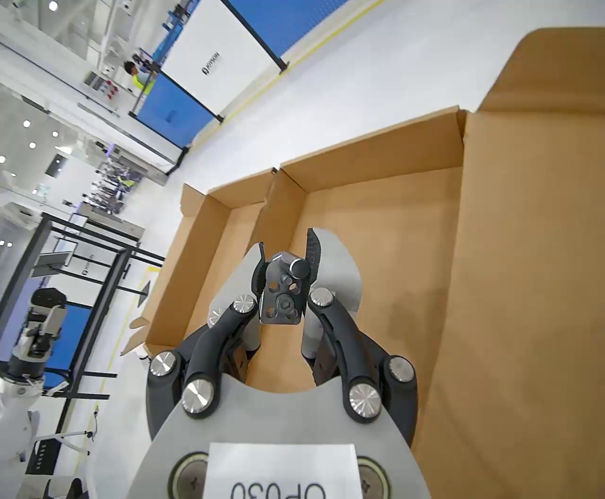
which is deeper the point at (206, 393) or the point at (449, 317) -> The point at (449, 317)
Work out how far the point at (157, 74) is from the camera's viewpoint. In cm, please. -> 238 centimeters
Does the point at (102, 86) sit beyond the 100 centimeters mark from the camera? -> Yes
